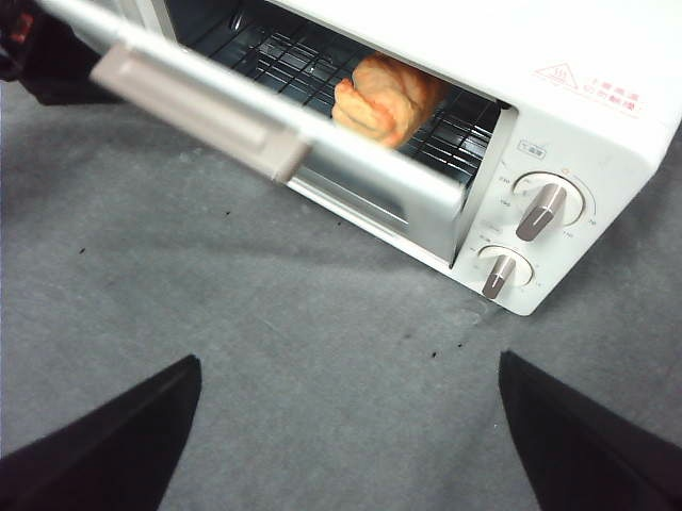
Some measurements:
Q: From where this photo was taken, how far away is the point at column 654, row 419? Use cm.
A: ~34.5 centimetres
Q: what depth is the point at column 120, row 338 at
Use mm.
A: ~369 millimetres
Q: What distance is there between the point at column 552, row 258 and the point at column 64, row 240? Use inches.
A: ~15.1 inches
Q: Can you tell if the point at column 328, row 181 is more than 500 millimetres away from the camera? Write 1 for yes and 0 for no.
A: 0
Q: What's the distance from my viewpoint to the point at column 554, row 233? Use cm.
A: ~26.3 centimetres
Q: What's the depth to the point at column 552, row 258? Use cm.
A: ~28.0 centimetres
